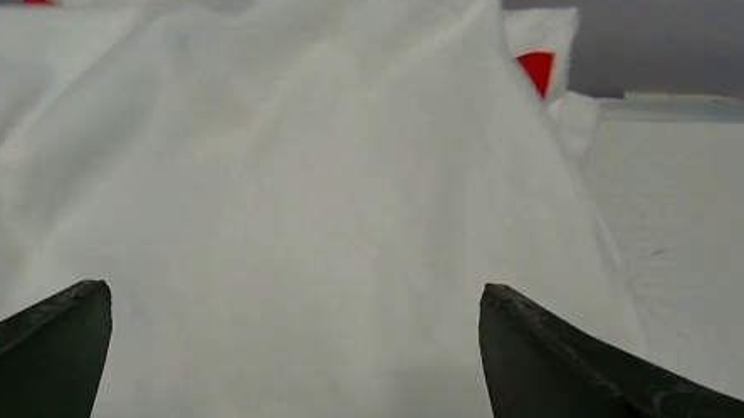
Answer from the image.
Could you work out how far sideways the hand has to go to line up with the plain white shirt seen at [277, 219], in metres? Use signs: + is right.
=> -0.008
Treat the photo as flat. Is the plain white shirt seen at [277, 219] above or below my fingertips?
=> above
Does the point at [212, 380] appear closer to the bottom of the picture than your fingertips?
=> yes
